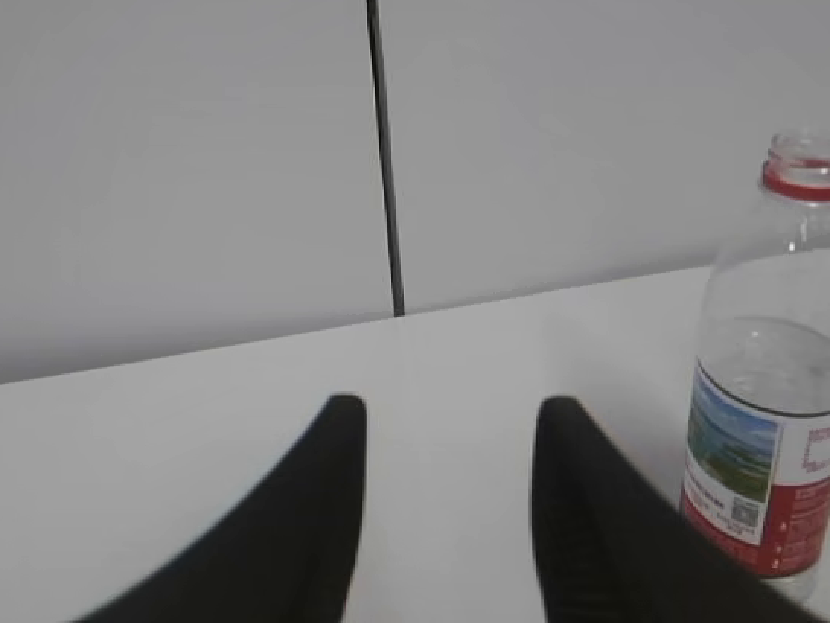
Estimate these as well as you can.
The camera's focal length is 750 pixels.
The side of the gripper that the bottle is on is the right.
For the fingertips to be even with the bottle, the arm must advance 15 cm.
